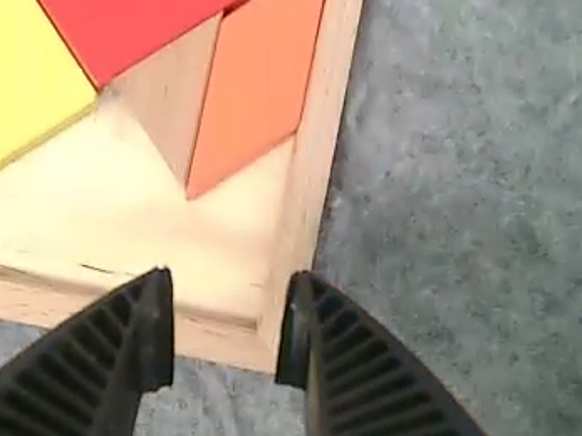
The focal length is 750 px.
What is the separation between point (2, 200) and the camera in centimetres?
19.9

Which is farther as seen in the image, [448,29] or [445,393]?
[448,29]

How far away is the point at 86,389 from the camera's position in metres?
0.099

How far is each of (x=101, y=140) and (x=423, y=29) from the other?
95mm

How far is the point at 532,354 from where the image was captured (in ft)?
0.681

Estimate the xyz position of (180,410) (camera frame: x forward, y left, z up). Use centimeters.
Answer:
(19.9, 2.9, -5.0)

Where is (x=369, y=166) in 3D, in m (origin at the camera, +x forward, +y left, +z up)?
(0.209, -0.021, 0.014)

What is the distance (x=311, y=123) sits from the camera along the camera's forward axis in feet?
0.668

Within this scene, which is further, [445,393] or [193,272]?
[193,272]

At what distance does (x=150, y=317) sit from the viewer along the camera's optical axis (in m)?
0.116

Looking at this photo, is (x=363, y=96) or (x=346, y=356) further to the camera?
(x=363, y=96)

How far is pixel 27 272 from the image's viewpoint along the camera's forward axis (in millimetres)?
199

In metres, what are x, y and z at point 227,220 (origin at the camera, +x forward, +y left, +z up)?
(0.203, 0.017, -0.001)

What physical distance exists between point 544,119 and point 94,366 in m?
0.155

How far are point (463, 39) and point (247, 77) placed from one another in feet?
0.204

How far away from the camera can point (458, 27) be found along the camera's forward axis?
0.215m

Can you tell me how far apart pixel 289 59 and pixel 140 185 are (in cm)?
5.4

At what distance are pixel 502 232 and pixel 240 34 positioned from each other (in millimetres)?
89

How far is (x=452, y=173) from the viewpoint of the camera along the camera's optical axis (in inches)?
8.28

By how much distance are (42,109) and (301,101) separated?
0.230ft

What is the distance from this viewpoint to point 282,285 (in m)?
0.199
